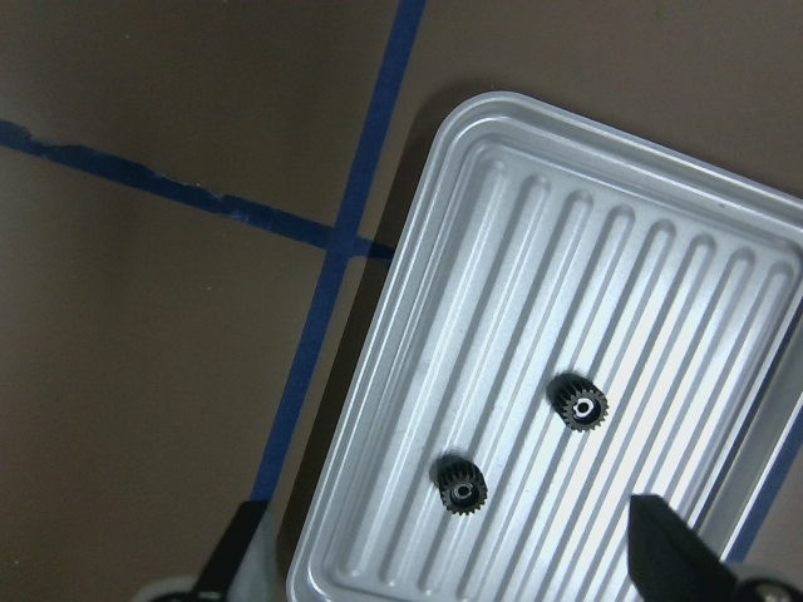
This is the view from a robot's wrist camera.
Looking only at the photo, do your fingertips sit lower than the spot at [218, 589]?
no

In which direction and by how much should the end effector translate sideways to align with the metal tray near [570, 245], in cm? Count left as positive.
-6.0

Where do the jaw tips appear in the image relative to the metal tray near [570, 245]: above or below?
below

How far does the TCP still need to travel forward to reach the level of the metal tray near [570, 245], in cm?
10.3

